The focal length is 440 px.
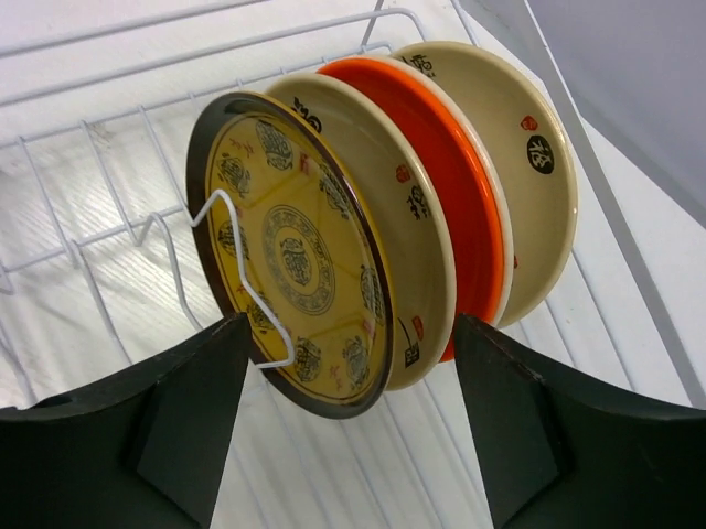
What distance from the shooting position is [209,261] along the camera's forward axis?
0.786ft

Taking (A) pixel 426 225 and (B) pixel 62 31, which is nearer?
(A) pixel 426 225

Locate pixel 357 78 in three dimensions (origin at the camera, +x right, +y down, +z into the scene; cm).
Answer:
(0.4, -7.5, 17.6)

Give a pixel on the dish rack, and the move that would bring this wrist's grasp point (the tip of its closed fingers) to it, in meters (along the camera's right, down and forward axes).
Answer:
(100, 132), offset (-0.146, -0.097, 0.104)

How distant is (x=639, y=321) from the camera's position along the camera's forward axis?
1.180 feet

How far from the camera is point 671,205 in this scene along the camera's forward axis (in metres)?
0.390

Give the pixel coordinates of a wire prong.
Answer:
(244, 260)

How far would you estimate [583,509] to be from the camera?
0.067 m

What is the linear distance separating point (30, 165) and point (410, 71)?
21.5 cm

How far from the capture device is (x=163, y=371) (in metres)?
0.092

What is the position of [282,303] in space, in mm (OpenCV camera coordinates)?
(-32, 20, 212)

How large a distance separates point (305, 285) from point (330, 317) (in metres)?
0.019

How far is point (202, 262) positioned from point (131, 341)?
0.196 feet

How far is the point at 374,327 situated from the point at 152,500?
4.01 inches

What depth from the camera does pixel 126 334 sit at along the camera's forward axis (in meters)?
0.243

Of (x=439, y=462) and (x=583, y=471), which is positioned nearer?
(x=583, y=471)

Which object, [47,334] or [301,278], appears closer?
[301,278]

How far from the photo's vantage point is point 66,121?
0.813 feet

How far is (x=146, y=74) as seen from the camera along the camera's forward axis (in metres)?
0.265
